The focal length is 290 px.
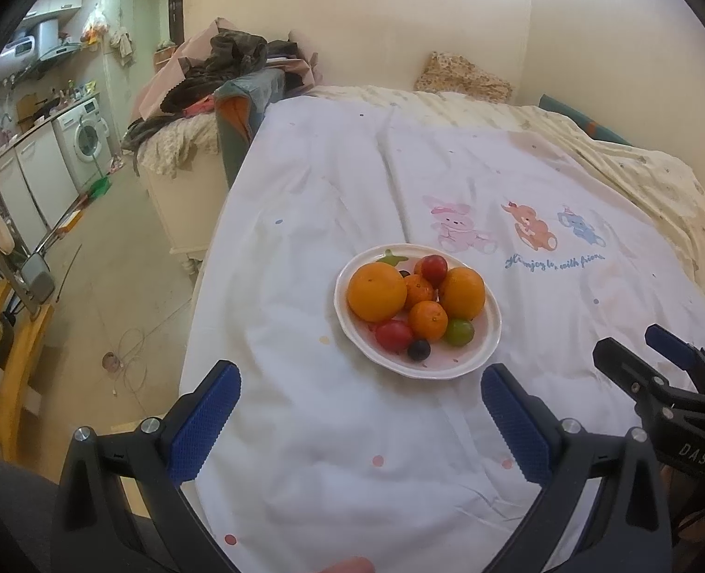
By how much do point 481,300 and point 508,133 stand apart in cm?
80.4

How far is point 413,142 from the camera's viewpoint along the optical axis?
0.640 meters

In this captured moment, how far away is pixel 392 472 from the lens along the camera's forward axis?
0.201m

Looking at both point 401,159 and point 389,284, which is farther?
point 401,159

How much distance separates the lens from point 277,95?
61.8 cm

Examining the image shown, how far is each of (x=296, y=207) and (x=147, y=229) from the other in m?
1.278

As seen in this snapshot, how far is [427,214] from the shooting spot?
458mm

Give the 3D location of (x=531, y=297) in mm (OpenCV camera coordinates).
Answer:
(249, 16, 343)

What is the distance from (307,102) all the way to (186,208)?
481 millimetres

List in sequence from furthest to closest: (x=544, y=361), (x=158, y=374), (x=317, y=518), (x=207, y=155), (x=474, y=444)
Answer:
(x=158, y=374), (x=207, y=155), (x=544, y=361), (x=474, y=444), (x=317, y=518)

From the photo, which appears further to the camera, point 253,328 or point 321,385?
point 253,328

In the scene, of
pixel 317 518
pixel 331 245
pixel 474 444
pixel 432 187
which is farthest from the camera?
pixel 432 187

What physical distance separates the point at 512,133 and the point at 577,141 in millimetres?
359

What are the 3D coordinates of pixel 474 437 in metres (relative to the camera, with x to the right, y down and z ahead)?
(0.114, 0.144, 0.226)

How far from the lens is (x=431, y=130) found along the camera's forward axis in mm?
740

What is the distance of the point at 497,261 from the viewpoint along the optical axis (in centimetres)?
39.2

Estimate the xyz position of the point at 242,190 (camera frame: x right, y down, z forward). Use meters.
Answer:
(-0.168, -0.146, 0.399)

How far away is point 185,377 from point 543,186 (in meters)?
0.811

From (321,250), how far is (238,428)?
23.5 centimetres

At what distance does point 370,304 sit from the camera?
28.6cm

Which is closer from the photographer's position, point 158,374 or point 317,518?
point 317,518

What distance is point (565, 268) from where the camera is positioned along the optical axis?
39.1 cm

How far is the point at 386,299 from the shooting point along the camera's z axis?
0.284m
